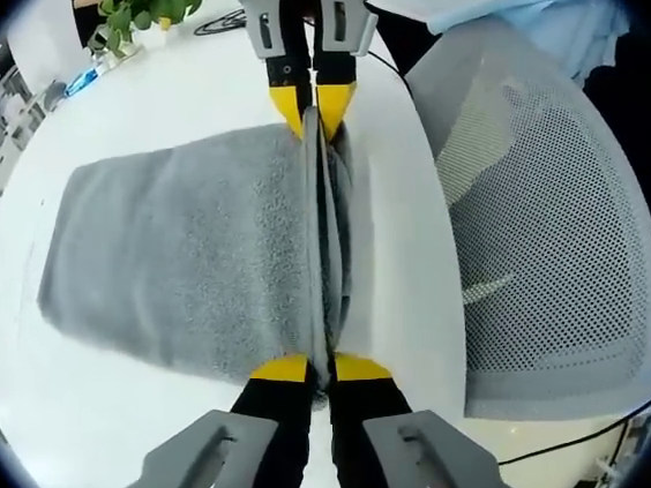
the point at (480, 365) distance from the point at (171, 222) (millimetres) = 280
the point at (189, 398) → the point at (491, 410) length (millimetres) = 231
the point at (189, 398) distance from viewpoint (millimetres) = 132
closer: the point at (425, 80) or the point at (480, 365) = point at (480, 365)
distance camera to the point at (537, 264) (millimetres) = 141
